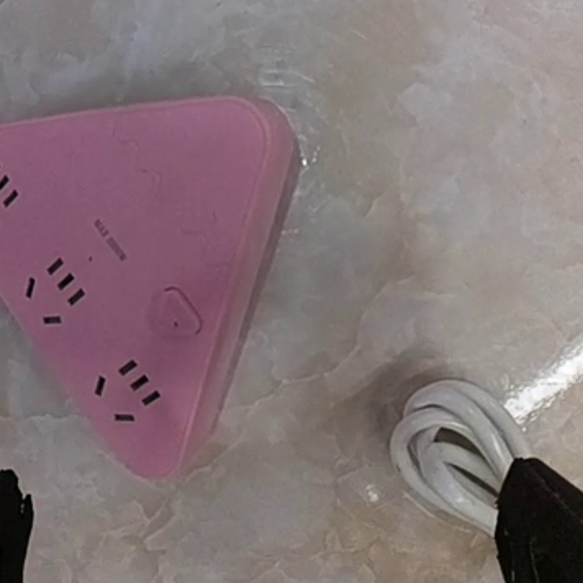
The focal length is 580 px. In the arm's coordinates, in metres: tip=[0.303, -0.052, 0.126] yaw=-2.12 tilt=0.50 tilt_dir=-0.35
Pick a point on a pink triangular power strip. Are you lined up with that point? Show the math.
Pink triangular power strip: at (118, 225)
Where the gripper would land: (293, 361)
Error right in the image ~ -0.052 m
Error up in the image ~ 0.053 m
Image right, in the arm's axes = (cos(yaw), sin(yaw)) = (cos(-2.12), sin(-2.12)) = (-0.522, -0.853)
Image up, in the arm's axes = (-sin(yaw), cos(yaw)) = (0.853, -0.522)
Move = error right * image right + error up * image up = -0.052 * (-0.522, -0.853) + 0.053 * (0.853, -0.522) = (0.072, 0.017) m
Goal = tip + move = (0.303, -0.052) + (0.072, 0.017) = (0.375, -0.035) m
Length of the move = sqrt(0.072**2 + 0.017**2) = 0.074 m
Lined up (within 0.02 m)? 0.074 >= 0.02, so no
